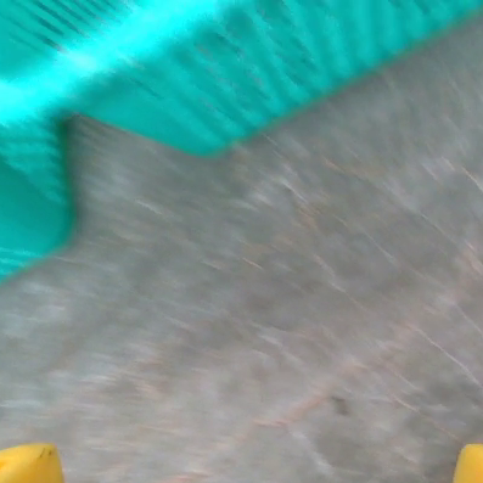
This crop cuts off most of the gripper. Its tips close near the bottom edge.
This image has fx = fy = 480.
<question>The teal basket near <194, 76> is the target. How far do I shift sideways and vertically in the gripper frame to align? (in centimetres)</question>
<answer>It's 2.2 cm left and 6.7 cm up in the gripper's frame.</answer>
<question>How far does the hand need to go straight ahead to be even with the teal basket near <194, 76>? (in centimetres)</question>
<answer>The teal basket near <194, 76>: 10.7 cm.</answer>
